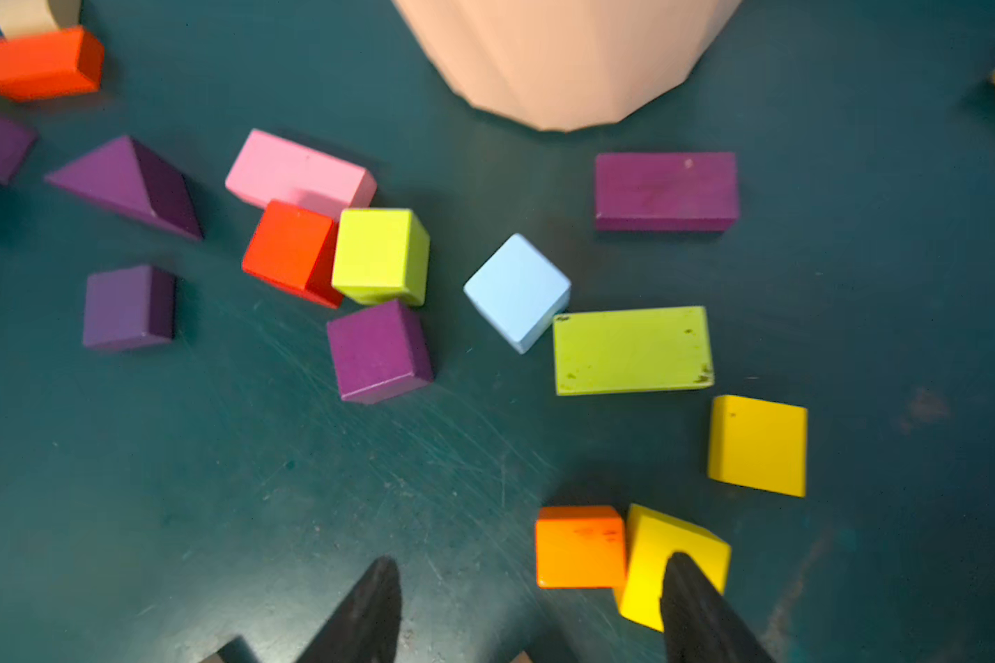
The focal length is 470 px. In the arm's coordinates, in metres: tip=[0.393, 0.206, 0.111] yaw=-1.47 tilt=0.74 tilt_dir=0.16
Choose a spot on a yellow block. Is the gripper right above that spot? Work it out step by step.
Yellow block: pixel (652, 551)
Where the gripper would land: (533, 539)
Error right in the picture ≈ 0.039 m
Error up in the picture ≈ -0.003 m
Picture right, in the arm's axes = (cos(yaw), sin(yaw)) = (cos(-1.47), sin(-1.47)) = (0.101, -0.995)
Picture up, in the arm's axes = (-sin(yaw), cos(yaw)) = (0.995, 0.101)
Move = error right × picture right + error up × picture up = 0.039 × (0.101, -0.995) + (-0.003) × (0.995, 0.101) = (0.001, -0.039) m
Goal = tip + move = (0.393, 0.206) + (0.001, -0.039) = (0.394, 0.167) m
Distance to move = √(0.001² + (-0.039)²) = 0.039 m
Lined up (within 0.02 m)? 0.039 ≥ 0.02, so no
